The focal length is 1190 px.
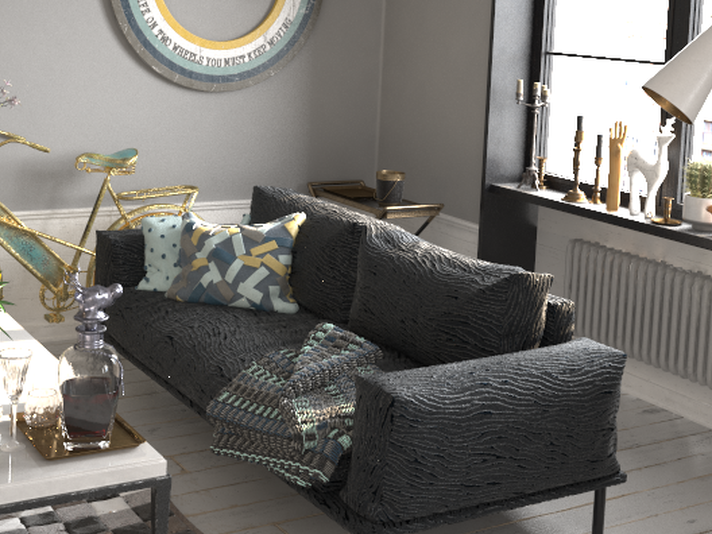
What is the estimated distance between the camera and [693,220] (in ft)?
14.5

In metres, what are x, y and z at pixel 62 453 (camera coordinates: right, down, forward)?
(-0.68, 0.42, 2.84)

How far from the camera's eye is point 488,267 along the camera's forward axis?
12.5 ft

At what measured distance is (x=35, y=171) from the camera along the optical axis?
5.29 meters

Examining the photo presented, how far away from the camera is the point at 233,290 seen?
14.9 feet

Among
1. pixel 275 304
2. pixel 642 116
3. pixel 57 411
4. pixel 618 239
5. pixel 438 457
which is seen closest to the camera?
pixel 57 411

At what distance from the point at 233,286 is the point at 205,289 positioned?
0.40 feet

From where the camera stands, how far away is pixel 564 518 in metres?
3.87

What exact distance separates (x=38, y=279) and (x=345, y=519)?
94.9 inches

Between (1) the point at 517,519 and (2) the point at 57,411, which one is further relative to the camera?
(1) the point at 517,519

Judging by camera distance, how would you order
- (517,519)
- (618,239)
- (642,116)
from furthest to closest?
(642,116) > (618,239) > (517,519)

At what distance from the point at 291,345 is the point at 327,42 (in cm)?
224

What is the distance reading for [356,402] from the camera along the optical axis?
10.7 feet

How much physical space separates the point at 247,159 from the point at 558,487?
2.76m

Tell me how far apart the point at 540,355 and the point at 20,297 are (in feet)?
9.05

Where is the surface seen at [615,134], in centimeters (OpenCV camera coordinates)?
(105, -53, 476)

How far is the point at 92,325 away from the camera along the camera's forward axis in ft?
9.35

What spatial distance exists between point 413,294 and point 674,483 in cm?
114

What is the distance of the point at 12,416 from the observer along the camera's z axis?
9.36 feet

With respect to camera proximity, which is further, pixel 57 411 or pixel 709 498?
pixel 709 498

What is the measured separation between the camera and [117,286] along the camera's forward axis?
2.85 metres

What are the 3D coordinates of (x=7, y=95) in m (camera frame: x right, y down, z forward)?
(-1.51, -0.74, 5.15)

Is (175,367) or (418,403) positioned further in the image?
(175,367)
